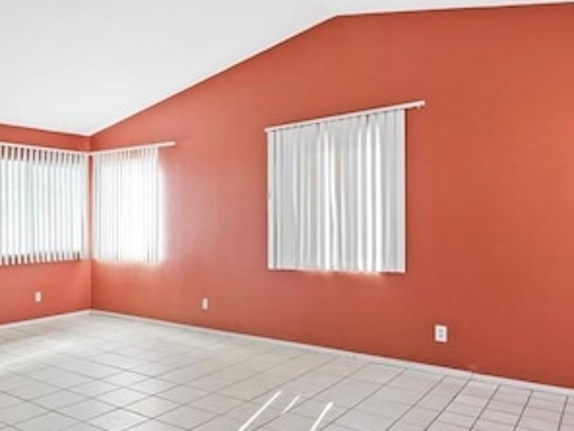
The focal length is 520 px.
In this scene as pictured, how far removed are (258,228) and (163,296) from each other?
1.66 meters

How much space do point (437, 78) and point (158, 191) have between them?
3.44 metres

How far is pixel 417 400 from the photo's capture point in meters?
4.01

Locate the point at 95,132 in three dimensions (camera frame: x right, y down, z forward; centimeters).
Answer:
(-268, -115, 698)

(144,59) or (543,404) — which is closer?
(543,404)

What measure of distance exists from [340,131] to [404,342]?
202 cm

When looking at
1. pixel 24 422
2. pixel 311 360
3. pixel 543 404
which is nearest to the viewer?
pixel 24 422

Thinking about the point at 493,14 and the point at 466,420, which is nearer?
the point at 466,420

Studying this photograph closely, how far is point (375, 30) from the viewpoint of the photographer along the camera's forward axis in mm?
4988

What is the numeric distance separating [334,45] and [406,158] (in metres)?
1.34

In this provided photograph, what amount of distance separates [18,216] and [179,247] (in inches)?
80.2

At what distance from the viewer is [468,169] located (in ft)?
15.1

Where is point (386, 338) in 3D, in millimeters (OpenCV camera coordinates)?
(863, 1119, 4921)

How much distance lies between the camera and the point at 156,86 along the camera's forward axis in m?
5.94

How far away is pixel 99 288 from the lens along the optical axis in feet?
22.9

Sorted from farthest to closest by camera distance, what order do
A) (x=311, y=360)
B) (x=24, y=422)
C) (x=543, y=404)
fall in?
(x=311, y=360), (x=543, y=404), (x=24, y=422)

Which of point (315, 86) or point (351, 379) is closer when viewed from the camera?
point (351, 379)

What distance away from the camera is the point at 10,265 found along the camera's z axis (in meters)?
5.99

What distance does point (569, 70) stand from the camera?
4255 mm

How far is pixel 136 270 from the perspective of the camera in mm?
6622

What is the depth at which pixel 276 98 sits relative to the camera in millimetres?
5559

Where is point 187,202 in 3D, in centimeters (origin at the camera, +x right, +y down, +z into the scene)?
(-123, -15, 618)

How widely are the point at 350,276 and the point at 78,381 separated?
2.63 metres
